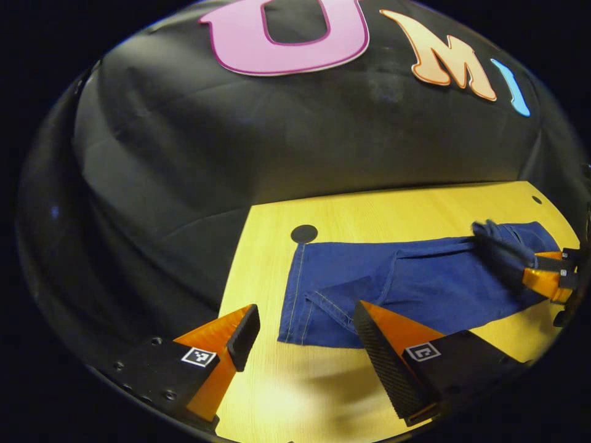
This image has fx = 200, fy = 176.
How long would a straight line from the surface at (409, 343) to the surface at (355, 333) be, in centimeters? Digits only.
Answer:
15.2
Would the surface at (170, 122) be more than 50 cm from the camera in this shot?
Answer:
No
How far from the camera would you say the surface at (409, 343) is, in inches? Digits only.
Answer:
2.8
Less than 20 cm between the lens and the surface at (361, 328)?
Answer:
Yes
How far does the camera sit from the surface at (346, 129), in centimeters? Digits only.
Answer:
33.9
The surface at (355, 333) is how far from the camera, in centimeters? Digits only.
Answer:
19.8
